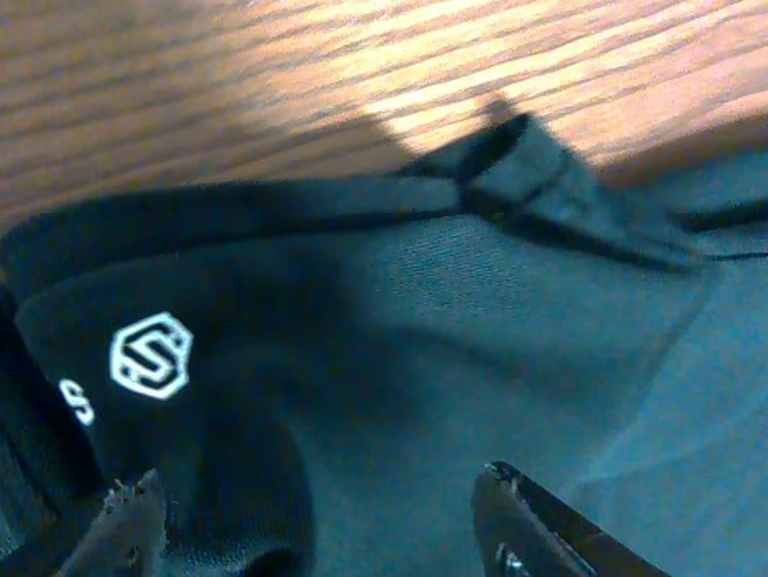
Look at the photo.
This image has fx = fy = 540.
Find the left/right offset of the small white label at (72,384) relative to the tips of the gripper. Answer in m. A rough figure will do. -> Roughly 0.05 metres left.
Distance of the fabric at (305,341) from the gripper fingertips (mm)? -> The gap is 39 millimetres.
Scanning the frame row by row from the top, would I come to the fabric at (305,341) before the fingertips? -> Yes.
